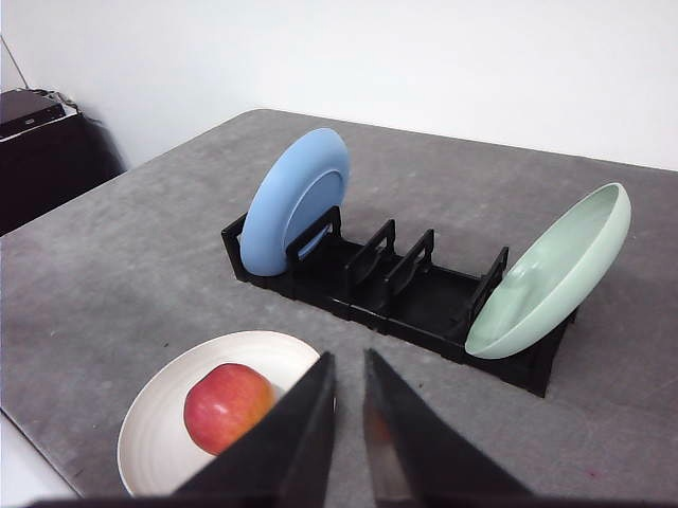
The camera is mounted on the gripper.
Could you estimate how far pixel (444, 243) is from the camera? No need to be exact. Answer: 26 inches.
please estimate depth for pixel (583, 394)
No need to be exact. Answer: 17 inches.
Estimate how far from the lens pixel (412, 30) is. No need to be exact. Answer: 33 inches.
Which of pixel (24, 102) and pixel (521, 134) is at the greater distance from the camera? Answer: Pixel (24, 102).
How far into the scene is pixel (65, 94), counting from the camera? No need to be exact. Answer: 70 inches.
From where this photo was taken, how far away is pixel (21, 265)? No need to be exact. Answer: 29 inches.
